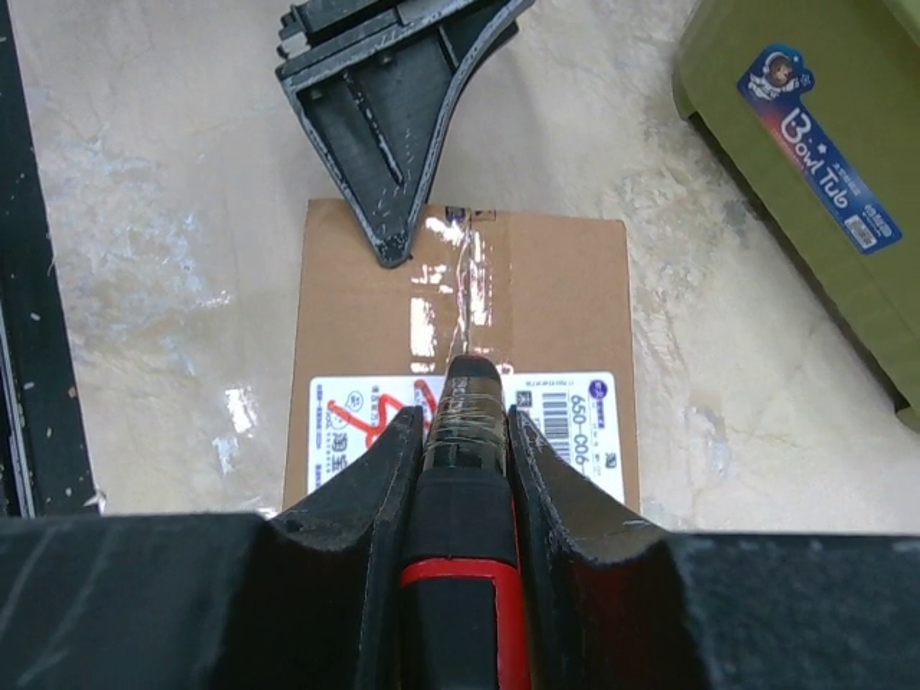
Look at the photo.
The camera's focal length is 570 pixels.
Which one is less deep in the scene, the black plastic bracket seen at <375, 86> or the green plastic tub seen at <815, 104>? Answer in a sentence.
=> The black plastic bracket sits closer.
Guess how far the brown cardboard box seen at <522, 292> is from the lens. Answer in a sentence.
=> That's 246 mm.
